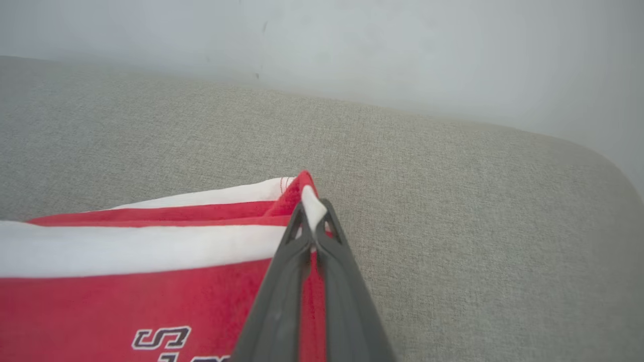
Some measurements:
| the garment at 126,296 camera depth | 5.7 inches |
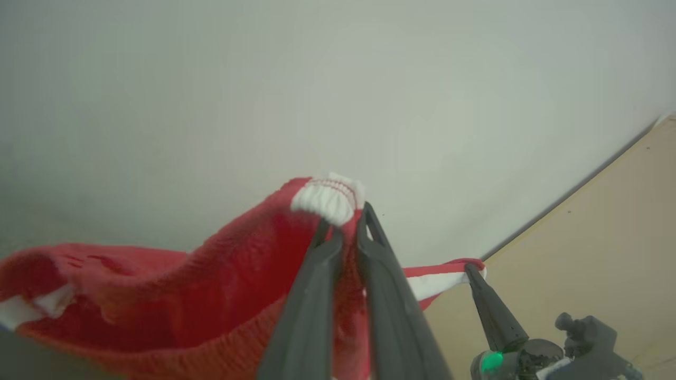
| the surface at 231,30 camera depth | 11.0 inches |
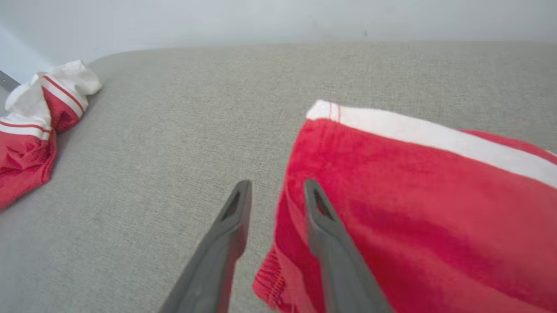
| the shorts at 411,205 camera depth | 5.8 inches |
